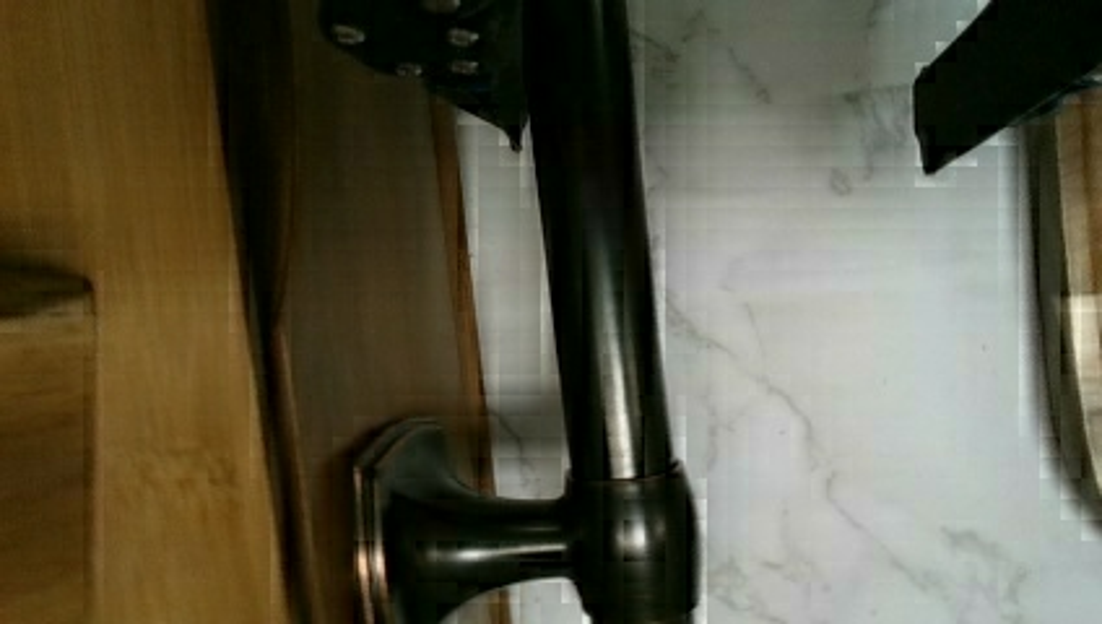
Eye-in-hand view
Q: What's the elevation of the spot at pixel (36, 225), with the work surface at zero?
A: 13.1 centimeters
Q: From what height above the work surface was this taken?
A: 23.9 centimeters
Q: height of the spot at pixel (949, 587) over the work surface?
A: 0.0 centimeters
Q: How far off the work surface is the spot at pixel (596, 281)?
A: 8.6 centimeters
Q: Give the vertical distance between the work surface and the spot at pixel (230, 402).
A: 13.0 centimeters
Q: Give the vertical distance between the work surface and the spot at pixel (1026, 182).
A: 0.0 centimeters
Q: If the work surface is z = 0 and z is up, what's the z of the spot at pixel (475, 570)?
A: 8.6 centimeters
